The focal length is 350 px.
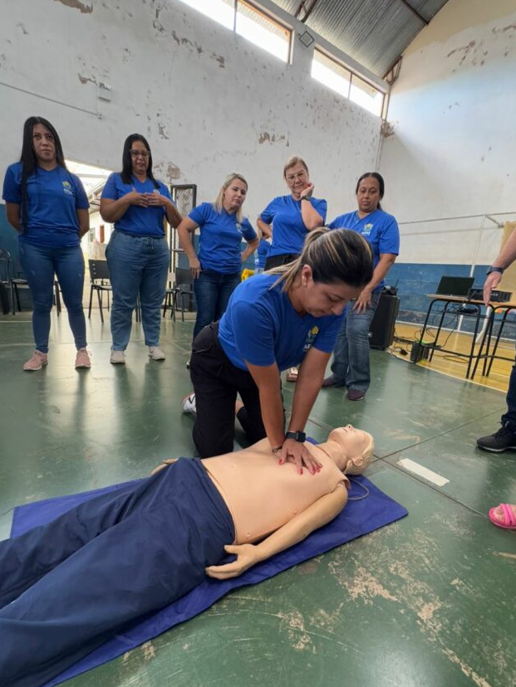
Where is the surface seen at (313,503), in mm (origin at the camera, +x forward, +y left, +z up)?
(1055, -174, -495)

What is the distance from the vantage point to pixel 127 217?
2.74m

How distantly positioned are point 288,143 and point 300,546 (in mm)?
7798

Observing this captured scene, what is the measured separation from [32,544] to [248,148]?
7.24 m

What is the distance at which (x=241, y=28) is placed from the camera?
6535mm

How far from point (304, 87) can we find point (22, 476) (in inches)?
330

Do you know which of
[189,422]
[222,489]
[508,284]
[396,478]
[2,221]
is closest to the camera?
[222,489]

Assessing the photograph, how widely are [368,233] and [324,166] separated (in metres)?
6.38

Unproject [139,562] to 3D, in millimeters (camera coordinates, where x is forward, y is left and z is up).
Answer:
(781, 264, -496)

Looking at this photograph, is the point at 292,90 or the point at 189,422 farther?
the point at 292,90

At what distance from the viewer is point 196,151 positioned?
622 centimetres

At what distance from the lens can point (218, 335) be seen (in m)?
1.57

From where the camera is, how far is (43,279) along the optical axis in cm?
254

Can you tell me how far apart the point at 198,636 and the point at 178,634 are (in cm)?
5

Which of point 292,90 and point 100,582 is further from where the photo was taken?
point 292,90

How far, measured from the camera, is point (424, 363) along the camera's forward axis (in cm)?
403

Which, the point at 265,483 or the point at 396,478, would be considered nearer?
the point at 265,483

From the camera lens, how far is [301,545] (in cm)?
106

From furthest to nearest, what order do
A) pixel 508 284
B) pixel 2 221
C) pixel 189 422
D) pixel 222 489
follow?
pixel 508 284 → pixel 2 221 → pixel 189 422 → pixel 222 489

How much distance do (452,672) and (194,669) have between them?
567 millimetres

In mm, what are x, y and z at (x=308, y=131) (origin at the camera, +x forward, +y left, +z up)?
(7568, -1081, 4368)

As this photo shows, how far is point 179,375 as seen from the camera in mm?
2742

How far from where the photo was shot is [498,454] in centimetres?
183
